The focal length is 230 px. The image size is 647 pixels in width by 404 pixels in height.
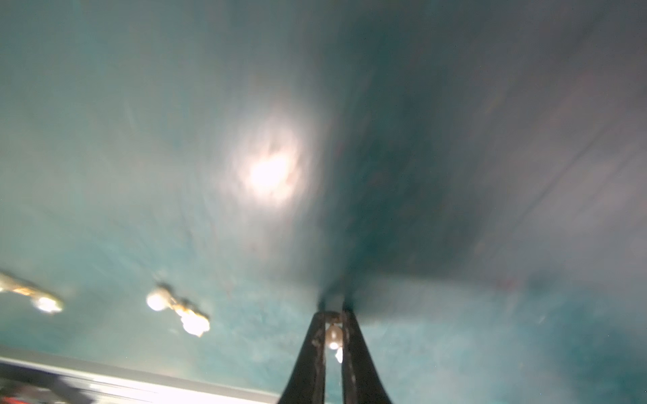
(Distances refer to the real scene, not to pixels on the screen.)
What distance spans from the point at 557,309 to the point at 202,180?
12.4 cm

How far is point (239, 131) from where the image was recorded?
6.0 cm

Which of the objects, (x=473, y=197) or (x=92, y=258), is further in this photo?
(x=92, y=258)

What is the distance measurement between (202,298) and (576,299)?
5.62 inches

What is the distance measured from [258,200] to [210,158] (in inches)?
0.70

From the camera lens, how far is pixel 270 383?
0.148 meters

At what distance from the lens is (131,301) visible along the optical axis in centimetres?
11.6

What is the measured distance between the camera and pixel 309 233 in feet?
0.247

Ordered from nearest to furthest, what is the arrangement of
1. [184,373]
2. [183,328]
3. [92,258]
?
[92,258] < [183,328] < [184,373]

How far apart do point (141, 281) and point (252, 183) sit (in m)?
0.084

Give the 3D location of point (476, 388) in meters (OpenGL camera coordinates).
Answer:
(0.075, -0.088, -0.113)

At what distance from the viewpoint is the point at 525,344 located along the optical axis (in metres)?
0.090

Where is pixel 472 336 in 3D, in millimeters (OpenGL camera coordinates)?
(59, -52, -91)

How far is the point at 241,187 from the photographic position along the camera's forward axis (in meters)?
0.069

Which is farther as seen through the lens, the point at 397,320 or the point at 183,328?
the point at 183,328

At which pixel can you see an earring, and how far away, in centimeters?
[334,337], 9.3 centimeters

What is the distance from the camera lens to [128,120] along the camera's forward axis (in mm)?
63

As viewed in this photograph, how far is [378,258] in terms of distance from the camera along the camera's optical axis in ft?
0.251
